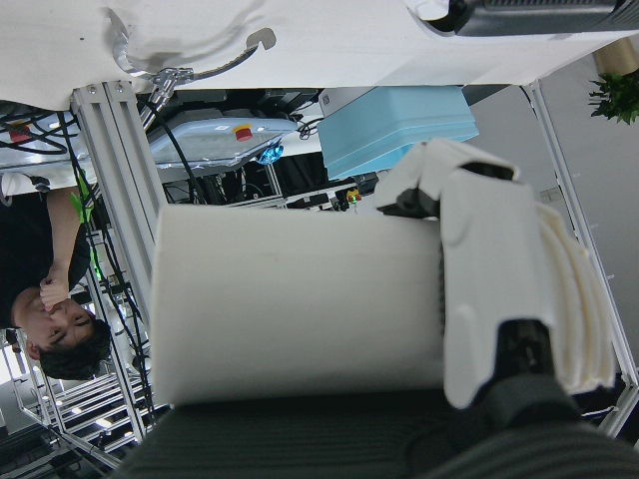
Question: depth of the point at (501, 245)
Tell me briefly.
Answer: It's 9.7 centimetres away.

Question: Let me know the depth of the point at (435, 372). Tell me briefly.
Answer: About 11.7 centimetres.

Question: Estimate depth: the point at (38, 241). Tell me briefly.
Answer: Depth: 130.1 centimetres.

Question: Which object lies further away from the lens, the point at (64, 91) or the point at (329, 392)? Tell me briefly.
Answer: That's the point at (64, 91).

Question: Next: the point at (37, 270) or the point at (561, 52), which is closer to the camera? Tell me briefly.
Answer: The point at (561, 52) is nearer.

